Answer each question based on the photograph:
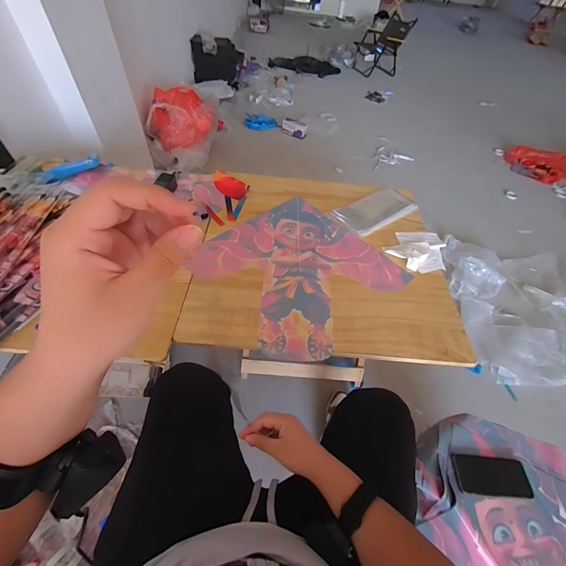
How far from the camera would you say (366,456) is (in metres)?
0.598

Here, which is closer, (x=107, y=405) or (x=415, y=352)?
(x=415, y=352)

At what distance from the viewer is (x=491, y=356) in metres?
1.280

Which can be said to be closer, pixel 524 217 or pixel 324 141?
pixel 524 217

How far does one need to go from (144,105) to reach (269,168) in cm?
93.0

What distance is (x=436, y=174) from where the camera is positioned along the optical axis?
2098mm

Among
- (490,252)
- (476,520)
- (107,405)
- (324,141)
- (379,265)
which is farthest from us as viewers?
(324,141)

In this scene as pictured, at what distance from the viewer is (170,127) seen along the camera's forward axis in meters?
1.856

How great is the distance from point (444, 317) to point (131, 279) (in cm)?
83.6

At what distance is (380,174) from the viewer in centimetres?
211.5

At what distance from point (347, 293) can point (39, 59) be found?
1.466 metres

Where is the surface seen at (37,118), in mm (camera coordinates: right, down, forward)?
(-981, -659, 1125)

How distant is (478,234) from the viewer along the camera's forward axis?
1762 millimetres

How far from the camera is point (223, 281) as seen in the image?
817 millimetres

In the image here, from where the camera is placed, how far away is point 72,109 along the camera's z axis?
3.994ft

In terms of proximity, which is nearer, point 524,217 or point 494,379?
point 494,379

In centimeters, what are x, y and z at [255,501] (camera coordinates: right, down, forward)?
(-4.5, 35.9, 46.4)

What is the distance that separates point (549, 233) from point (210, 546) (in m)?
2.294

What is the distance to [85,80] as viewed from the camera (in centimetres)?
119.8

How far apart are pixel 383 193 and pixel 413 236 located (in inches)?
9.21

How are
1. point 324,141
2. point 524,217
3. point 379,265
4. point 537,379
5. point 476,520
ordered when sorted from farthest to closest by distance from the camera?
point 324,141 → point 524,217 → point 537,379 → point 379,265 → point 476,520

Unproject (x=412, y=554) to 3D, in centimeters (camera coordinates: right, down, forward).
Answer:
(15.7, 33.0, 34.2)

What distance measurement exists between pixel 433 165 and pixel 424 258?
5.421 ft
